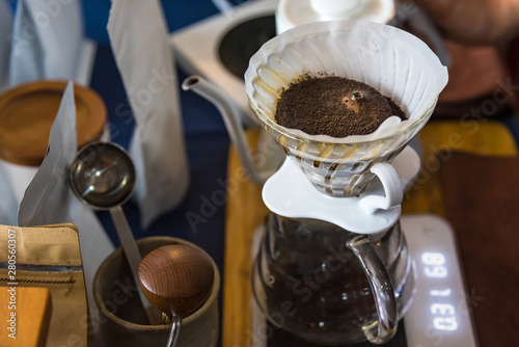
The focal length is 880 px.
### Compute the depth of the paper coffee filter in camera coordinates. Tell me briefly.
Maybe 51.8 cm.

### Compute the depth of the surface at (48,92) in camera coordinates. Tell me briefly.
Maybe 69.4 cm.

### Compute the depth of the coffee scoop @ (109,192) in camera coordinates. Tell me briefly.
Maybe 57.5 cm.

